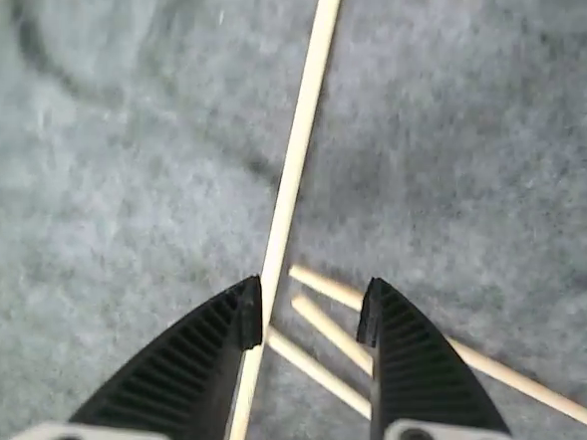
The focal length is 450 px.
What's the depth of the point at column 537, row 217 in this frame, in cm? 14.9 centimetres
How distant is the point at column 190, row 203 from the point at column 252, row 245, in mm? 25 millimetres
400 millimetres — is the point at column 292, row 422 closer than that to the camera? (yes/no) yes
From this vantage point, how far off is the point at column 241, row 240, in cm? 15.2 centimetres
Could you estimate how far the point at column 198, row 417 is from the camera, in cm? 8.2 centimetres
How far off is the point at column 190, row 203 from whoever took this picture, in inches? 5.8 inches
